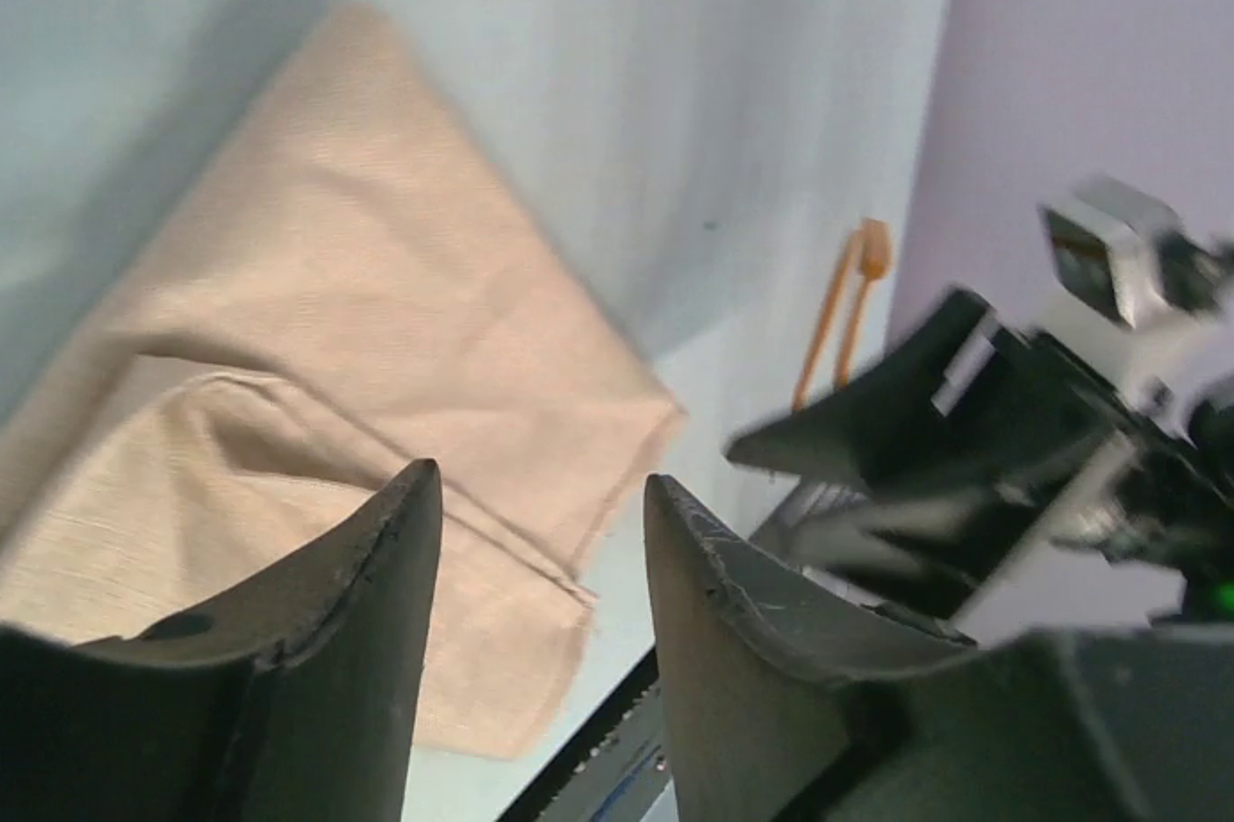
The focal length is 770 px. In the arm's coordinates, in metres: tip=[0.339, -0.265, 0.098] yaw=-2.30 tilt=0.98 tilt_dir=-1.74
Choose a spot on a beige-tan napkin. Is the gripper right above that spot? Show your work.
Beige-tan napkin: pixel (348, 328)
Spot straight below the gripper: (279, 380)
Error right in the picture ≈ 0.024 m
Error up in the picture ≈ 0.007 m
Picture right, in the arm's axes = (cos(yaw), sin(yaw)) = (cos(-2.30), sin(-2.30)) = (-0.666, -0.746)
Picture up, in the arm's axes = (-sin(yaw), cos(yaw)) = (0.746, -0.666)
Move = error right × picture right + error up × picture up = 0.024 × (-0.666, -0.746) + 0.007 × (0.746, -0.666) = (-0.011, -0.023) m
Target = tip + move = (0.339, -0.265) + (-0.011, -0.023) = (0.328, -0.288) m
Length of the move = √((-0.011)² + (-0.023)²) = 0.025 m
Lined up (within 0.02 m)? 0.025 ≥ 0.02, so no
